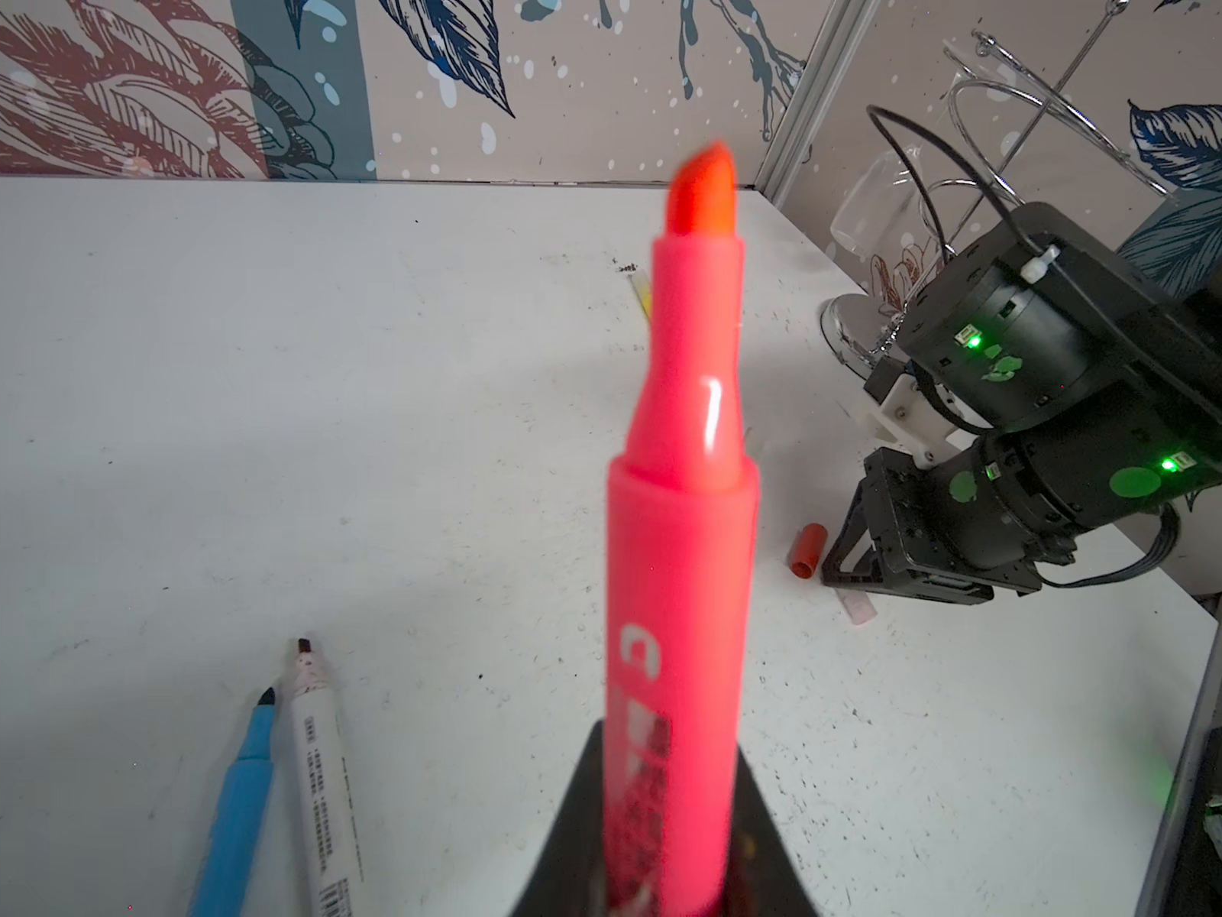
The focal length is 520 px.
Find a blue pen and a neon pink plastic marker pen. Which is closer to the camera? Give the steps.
Blue pen: pixel (250, 775), depth ≈ 19.3 cm
Neon pink plastic marker pen: pixel (683, 781), depth ≈ 5.4 cm
Depths: 5.4 < 19.3
Closer: neon pink plastic marker pen
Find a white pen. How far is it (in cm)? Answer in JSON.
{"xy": [337, 880], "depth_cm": 18.1}
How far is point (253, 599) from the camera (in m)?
0.24
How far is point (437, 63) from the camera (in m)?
0.47
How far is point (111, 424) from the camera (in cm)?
26.5
